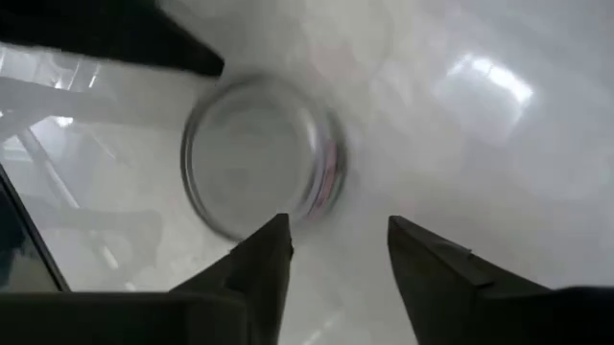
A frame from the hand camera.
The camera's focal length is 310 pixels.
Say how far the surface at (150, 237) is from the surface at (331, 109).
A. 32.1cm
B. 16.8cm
B
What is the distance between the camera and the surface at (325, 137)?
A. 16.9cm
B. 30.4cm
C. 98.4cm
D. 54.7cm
A
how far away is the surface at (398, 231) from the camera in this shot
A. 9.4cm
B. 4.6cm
A
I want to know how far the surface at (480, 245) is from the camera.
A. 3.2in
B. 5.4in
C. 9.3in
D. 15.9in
B
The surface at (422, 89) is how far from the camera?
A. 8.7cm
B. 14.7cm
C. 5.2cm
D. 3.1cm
B
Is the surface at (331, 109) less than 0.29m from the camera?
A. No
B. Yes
B
